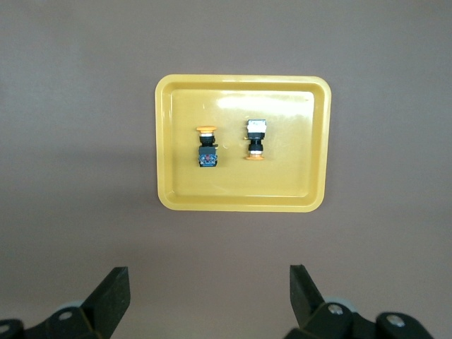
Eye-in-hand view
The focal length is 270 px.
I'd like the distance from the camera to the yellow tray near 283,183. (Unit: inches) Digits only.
22.3
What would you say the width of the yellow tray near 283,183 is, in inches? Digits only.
13.1
